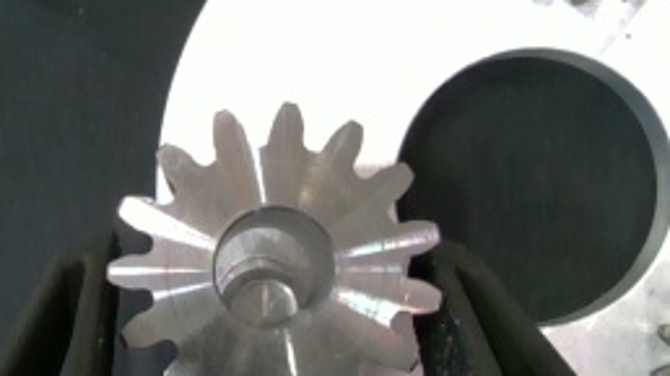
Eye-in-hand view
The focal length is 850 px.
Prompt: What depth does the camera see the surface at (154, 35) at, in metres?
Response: Approximately 0.163 metres.

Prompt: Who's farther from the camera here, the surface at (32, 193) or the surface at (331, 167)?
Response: I think the surface at (32, 193).

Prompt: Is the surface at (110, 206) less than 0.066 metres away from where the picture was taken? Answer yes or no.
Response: no

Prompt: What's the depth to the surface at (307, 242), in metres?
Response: The camera is 0.106 metres from the surface at (307, 242).

